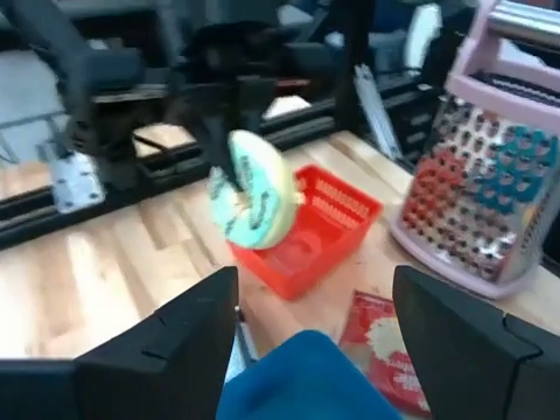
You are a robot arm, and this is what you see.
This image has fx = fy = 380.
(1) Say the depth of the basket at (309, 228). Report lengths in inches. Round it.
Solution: It's roughly 18 in from the lens.
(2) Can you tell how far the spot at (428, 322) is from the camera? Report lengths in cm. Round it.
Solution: 9 cm or so.
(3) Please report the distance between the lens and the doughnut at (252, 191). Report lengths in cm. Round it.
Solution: The doughnut at (252, 191) sits about 26 cm away.
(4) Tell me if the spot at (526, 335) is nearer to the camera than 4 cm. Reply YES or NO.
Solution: NO
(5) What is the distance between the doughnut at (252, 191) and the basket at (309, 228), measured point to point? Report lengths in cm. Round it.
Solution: 21 cm or so.
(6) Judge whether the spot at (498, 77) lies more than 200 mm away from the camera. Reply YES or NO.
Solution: YES
